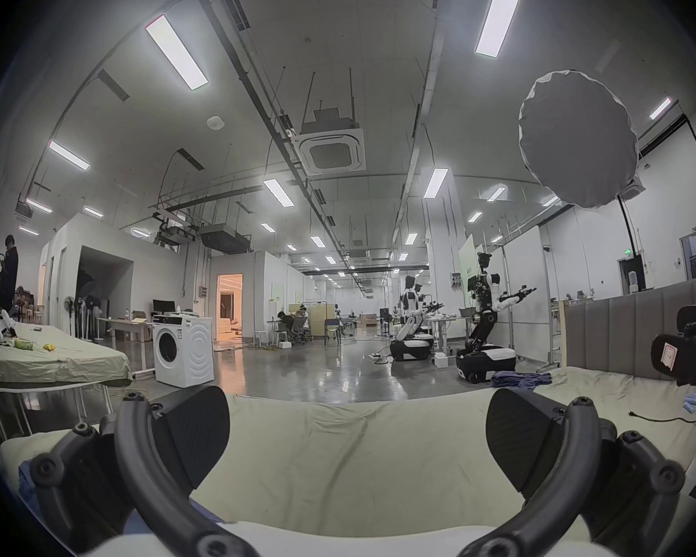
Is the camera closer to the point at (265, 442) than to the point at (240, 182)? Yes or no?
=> Yes.
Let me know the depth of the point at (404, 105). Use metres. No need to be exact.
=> 4.2
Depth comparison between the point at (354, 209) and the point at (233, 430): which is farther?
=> point at (354, 209)
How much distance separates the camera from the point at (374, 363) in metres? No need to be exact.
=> 4.1
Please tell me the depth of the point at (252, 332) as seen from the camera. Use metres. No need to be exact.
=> 7.1
